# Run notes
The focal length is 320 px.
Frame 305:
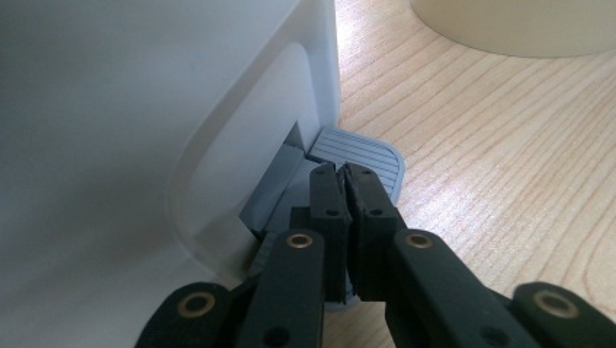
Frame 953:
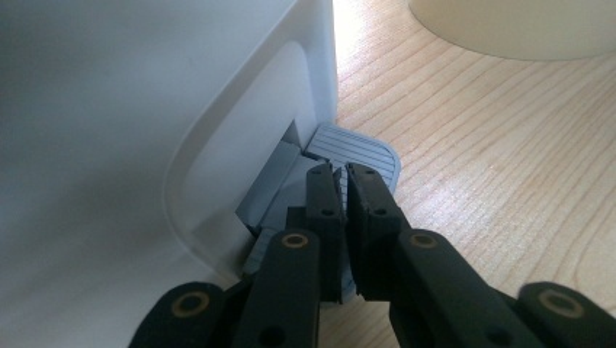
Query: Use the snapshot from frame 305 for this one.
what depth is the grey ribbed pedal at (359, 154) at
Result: around 11.4 centimetres
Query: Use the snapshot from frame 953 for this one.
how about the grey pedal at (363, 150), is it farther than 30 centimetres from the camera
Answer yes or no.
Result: no
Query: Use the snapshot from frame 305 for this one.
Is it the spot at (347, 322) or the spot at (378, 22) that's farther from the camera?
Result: the spot at (378, 22)
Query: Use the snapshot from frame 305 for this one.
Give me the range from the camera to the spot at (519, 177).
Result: around 12.5 centimetres
